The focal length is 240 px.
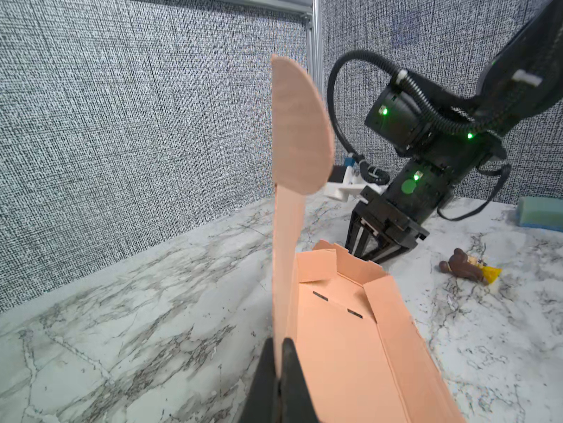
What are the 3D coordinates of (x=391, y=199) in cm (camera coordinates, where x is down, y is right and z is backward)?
(-1.3, 12.9, -28.2)

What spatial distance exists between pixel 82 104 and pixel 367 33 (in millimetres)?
693

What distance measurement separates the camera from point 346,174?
0.324 metres

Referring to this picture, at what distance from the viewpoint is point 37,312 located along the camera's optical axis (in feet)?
1.187

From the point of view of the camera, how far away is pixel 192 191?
598 millimetres

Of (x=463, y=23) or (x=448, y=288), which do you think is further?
(x=463, y=23)

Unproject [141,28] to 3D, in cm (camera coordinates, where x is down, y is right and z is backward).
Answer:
(-33.8, -27.8, -46.5)

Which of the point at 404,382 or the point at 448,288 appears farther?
the point at 448,288

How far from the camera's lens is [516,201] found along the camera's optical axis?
20.96 inches

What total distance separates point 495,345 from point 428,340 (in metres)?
0.060

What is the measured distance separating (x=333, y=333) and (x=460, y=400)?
11.3cm

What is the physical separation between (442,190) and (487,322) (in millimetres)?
142

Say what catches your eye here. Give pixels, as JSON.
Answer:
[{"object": "blue-green sponge", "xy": [561, 216]}]

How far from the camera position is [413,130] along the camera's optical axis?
0.260 metres

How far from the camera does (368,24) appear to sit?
0.648 metres

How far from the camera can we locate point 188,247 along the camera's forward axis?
487 mm

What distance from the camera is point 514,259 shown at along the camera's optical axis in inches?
13.63

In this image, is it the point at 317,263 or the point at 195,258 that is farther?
the point at 195,258
